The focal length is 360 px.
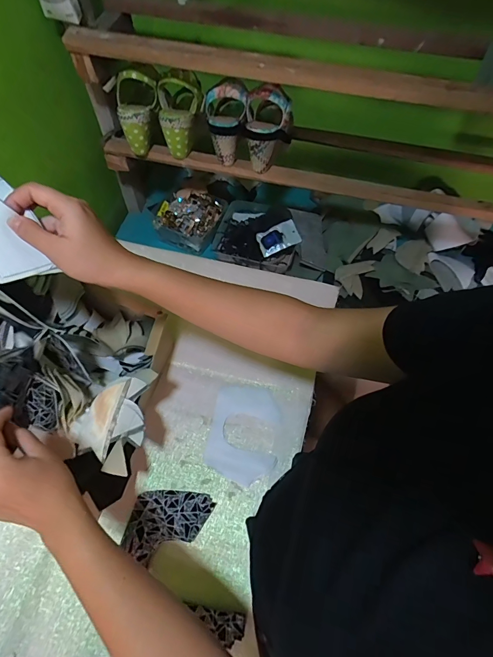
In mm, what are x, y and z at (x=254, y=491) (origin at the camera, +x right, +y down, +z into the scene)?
(12, 251, 556)

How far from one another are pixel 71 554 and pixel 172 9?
0.90m

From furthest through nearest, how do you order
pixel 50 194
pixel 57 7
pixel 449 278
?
pixel 449 278, pixel 57 7, pixel 50 194

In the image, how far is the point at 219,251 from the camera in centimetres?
86.8

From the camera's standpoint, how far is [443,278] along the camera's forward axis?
92.4 cm

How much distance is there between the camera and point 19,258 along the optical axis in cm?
34.1

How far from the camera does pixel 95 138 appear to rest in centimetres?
83.5

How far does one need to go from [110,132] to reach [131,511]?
78.8cm

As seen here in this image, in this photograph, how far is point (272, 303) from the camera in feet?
1.29

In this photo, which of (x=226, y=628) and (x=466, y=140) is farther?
(x=466, y=140)

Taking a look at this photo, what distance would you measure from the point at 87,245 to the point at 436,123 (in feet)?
2.93

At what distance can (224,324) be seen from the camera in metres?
0.39

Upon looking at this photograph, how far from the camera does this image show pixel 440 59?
661 millimetres

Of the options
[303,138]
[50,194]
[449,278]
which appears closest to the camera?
[50,194]

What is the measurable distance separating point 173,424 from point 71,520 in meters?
0.27

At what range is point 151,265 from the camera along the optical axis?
36.6 centimetres

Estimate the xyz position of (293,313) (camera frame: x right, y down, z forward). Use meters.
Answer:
(0.051, -0.016, 0.390)

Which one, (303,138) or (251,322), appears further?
(303,138)

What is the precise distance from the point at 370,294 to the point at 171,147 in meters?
0.56

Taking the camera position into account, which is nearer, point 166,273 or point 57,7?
point 166,273

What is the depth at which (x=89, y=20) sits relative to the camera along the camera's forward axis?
2.199 feet

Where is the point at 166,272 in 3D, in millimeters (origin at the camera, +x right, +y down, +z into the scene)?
(-81, -57, 366)

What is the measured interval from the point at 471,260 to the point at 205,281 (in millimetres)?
884
